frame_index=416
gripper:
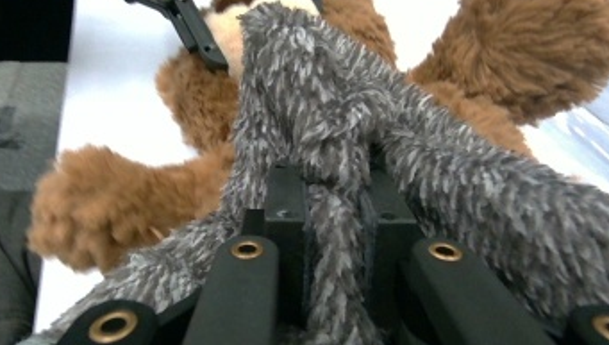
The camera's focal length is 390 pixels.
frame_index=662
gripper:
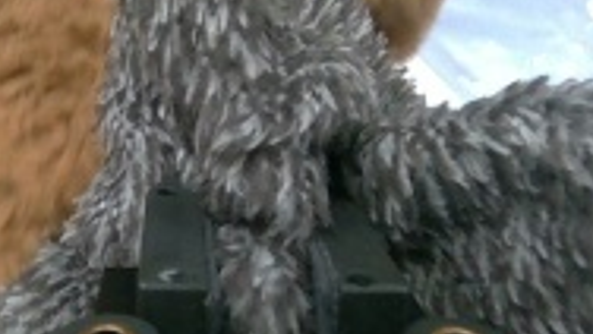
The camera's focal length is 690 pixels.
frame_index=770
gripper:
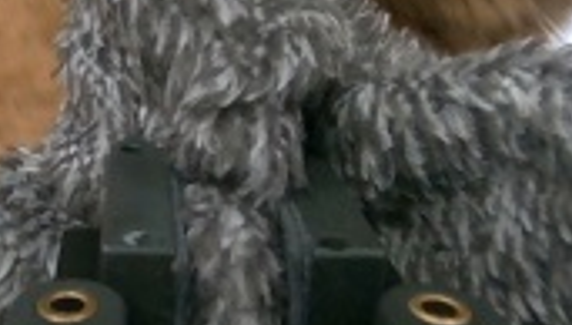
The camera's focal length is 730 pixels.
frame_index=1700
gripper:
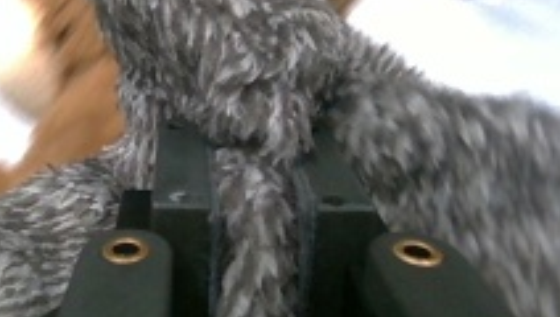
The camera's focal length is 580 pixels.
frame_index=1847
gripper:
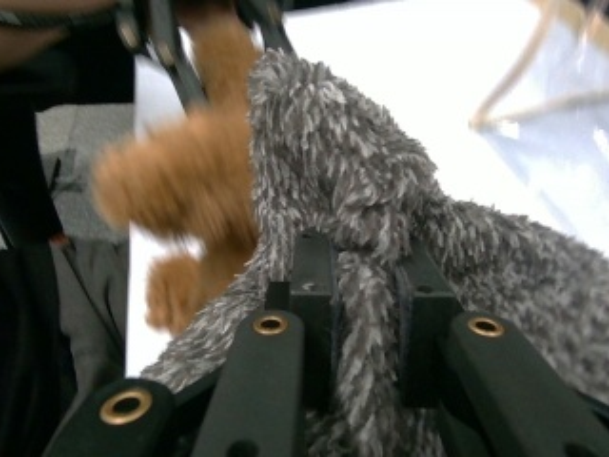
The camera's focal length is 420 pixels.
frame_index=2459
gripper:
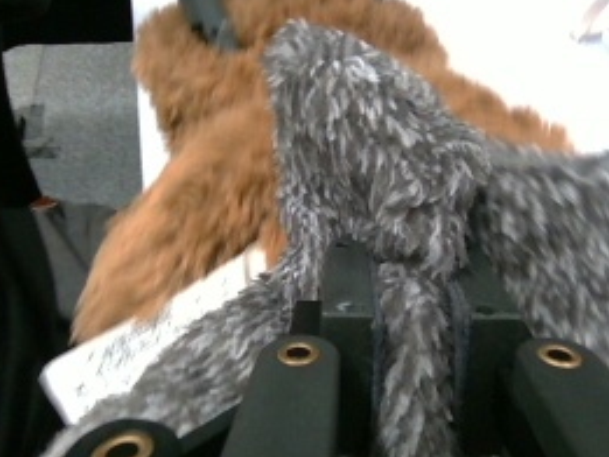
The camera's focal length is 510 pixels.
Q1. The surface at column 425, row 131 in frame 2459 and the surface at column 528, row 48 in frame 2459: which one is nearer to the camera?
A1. surface at column 425, row 131 in frame 2459

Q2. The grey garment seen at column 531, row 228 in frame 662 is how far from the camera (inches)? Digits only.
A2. 4

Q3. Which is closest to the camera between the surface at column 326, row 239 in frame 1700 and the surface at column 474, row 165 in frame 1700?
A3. surface at column 326, row 239 in frame 1700

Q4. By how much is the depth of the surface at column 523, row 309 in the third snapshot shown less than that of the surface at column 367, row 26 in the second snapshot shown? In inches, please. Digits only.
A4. 1

